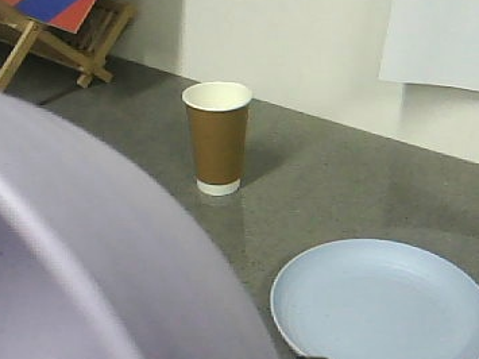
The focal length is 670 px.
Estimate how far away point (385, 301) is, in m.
0.70
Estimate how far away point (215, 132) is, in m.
0.82
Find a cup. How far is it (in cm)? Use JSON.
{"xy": [217, 105], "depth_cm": 88.1}
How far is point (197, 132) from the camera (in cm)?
82.3
